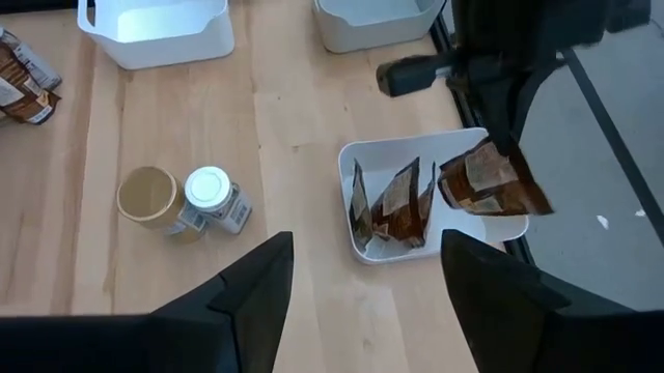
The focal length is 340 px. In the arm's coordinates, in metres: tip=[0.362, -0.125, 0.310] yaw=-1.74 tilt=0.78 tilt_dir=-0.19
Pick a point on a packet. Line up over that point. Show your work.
Packet: at (488, 185)
Where the gripper would land: (335, 311)
Gap right in the image ≈ 0.128 m
Gap up in the image ≈ 0.092 m
Image right, in the arm's axes = (cos(yaw), sin(yaw)) = (cos(-1.74), sin(-1.74)) = (-0.168, -0.986)
Image up, in the arm's axes = (-sin(yaw), cos(yaw)) = (0.986, -0.168)
Move = gap right · image right + gap up · image up = 0.128 · (-0.168, -0.986) + 0.092 · (0.986, -0.168) = (0.069, -0.142) m
Target = tip + move = (0.362, -0.125) + (0.069, -0.142) = (0.431, -0.267) m
Distance to move = √(0.069² + (-0.142)²) = 0.158 m
Lined up to begin with (within 0.02 m)? 0.158 ≥ 0.02, so no
